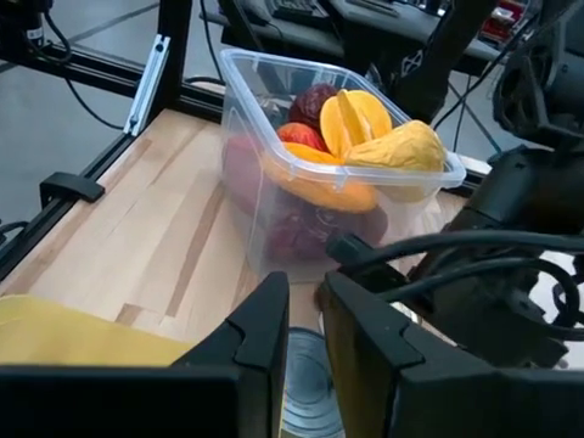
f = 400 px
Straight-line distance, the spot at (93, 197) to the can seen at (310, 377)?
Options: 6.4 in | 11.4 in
11.4 in
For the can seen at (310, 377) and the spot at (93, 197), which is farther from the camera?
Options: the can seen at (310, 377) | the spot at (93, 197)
the spot at (93, 197)
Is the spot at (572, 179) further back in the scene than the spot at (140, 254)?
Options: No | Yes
No
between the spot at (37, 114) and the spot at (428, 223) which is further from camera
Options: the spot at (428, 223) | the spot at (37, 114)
the spot at (37, 114)
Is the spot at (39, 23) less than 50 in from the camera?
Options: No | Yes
Yes
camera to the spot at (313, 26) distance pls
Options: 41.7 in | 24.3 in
41.7 in
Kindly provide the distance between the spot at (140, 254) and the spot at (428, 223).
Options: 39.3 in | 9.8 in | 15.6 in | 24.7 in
15.6 in
